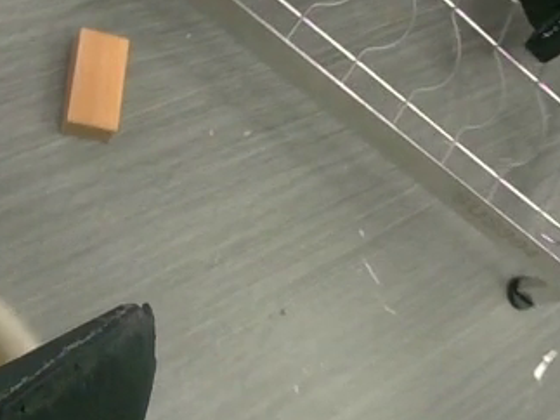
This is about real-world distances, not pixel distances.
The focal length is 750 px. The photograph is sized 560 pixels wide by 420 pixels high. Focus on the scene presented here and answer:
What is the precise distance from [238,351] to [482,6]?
0.306m

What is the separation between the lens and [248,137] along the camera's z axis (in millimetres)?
447

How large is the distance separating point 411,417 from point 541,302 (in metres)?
0.123

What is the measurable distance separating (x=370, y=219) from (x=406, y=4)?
0.515ft

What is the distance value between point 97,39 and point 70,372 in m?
0.308

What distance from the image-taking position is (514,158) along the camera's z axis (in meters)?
0.524

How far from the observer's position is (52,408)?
10.9 cm

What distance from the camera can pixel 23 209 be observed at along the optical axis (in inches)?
15.41

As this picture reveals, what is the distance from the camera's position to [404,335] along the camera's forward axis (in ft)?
1.510

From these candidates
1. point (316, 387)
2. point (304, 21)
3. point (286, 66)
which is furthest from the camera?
point (304, 21)

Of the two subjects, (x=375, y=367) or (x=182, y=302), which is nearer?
(x=182, y=302)

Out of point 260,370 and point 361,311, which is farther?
point 361,311

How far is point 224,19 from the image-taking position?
393mm

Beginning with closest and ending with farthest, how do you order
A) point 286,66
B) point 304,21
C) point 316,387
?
point 286,66
point 316,387
point 304,21

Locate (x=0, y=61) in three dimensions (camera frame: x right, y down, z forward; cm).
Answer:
(-13.8, -7.4, 40.2)

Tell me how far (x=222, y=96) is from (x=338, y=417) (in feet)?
0.651

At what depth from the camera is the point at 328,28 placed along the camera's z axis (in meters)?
0.482

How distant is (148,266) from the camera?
409mm

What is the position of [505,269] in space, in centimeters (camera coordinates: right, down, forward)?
(15.6, 4.1, 50.1)

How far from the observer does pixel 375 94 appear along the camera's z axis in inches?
19.03

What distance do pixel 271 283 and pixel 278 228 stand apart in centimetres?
3.3

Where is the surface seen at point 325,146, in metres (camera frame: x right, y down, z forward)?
(0.029, -0.039, 0.465)
